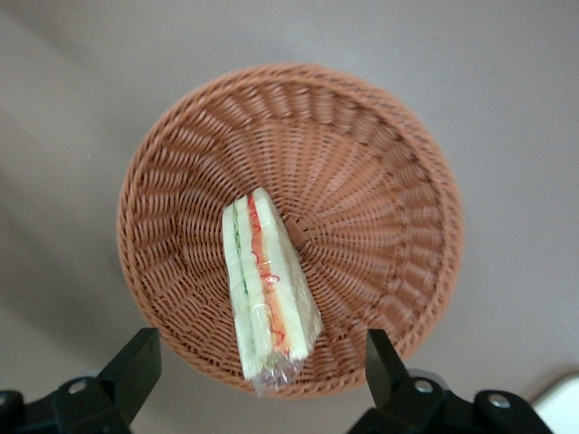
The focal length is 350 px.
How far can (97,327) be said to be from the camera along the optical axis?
38.4 cm

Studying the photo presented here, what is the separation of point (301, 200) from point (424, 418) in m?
0.252

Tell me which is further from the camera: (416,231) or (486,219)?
(486,219)

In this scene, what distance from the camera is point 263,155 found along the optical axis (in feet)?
1.060

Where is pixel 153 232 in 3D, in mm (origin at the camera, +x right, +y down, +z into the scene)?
(-129, 10, 325)

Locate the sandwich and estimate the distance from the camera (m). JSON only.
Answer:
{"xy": [266, 288], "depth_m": 0.263}

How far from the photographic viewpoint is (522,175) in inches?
12.81

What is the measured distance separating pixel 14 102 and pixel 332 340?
38.5 centimetres

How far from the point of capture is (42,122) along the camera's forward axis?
1.112ft

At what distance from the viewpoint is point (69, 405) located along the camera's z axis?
0.096 m

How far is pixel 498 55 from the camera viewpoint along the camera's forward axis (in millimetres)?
305

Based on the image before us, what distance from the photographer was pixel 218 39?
31.4cm

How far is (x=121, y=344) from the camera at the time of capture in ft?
1.271

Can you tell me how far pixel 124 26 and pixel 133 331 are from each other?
30.6 cm

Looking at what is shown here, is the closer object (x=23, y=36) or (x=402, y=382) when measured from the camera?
(x=402, y=382)

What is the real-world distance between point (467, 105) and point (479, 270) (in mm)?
160

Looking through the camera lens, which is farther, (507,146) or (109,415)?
(507,146)

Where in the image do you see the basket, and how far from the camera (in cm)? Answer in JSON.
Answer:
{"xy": [380, 163], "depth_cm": 31.8}

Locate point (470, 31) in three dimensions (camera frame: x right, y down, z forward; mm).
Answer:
(155, -165, 302)
